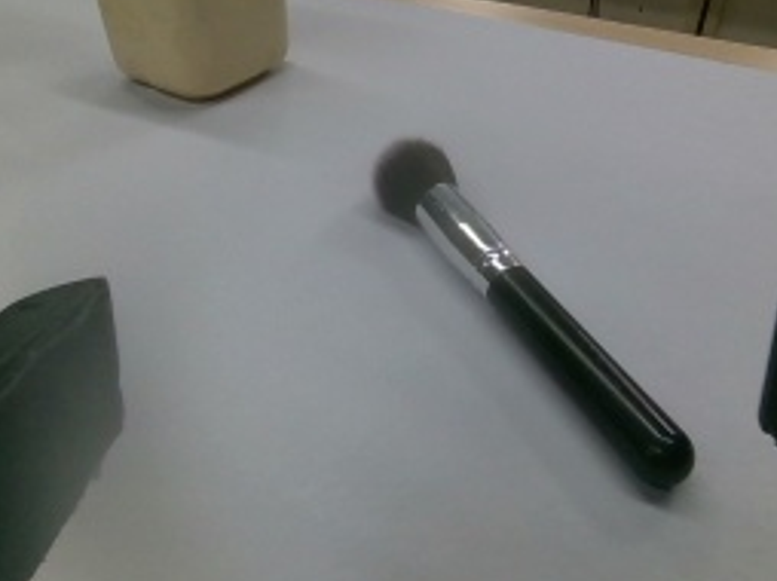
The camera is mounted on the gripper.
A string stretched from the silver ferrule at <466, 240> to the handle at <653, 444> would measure 9 centimeters.
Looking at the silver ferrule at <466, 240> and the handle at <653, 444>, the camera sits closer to the handle.
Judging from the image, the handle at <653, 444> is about 8 centimeters long.
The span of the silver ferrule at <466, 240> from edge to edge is 2 centimeters.
